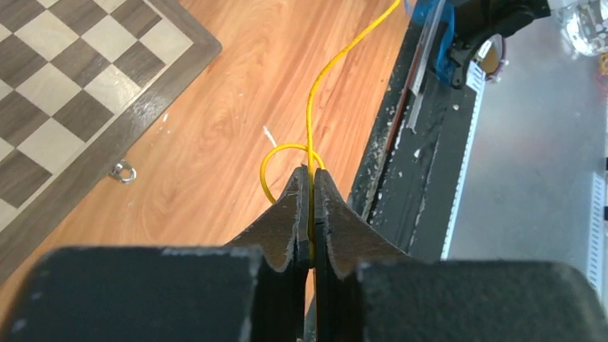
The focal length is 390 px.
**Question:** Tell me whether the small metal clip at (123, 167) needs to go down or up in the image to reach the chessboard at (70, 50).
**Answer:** Up.

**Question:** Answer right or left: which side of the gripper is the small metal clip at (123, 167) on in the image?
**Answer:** Left.

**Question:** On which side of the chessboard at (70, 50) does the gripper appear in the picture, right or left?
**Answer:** Right.

